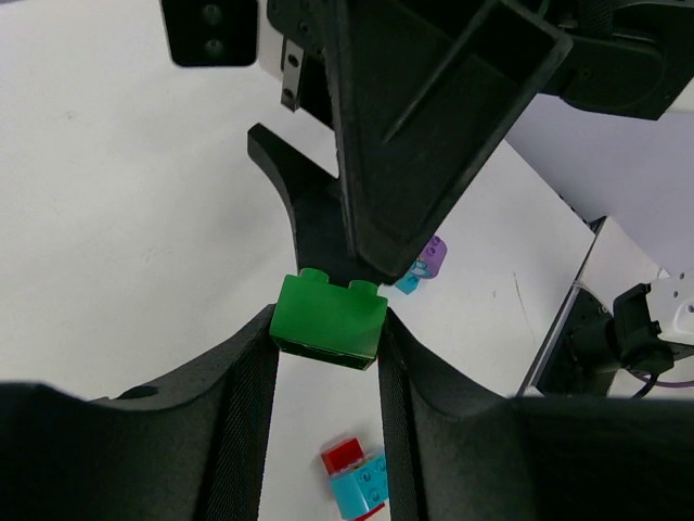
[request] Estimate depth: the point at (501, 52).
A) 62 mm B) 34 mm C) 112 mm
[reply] C
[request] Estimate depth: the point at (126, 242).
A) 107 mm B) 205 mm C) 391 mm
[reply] C
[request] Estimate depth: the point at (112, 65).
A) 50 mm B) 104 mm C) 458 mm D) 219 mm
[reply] C
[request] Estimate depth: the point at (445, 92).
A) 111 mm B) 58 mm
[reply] A
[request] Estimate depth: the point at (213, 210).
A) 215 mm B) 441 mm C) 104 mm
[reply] B
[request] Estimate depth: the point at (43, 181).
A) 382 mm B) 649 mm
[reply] A
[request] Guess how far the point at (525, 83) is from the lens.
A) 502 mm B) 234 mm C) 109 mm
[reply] C
